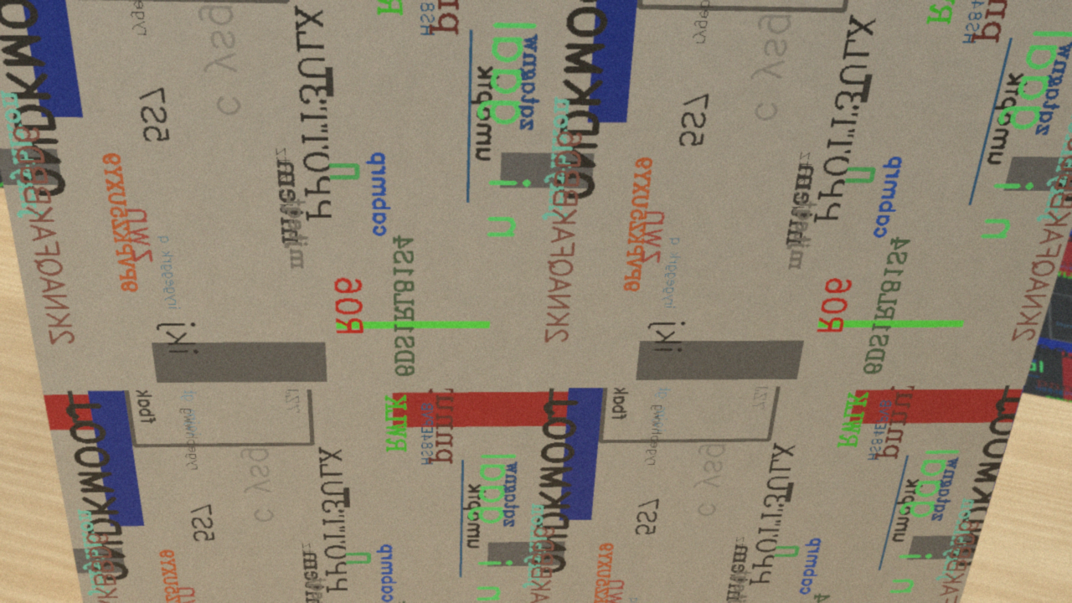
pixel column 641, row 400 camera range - 9 inches
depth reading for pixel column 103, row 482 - 9 inches
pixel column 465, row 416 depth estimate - 9 inches
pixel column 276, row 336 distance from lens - 9 inches
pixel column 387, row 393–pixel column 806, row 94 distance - 3 inches
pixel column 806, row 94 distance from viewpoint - 8 inches
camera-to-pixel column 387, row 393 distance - 9 inches
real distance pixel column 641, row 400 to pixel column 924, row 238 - 2 inches
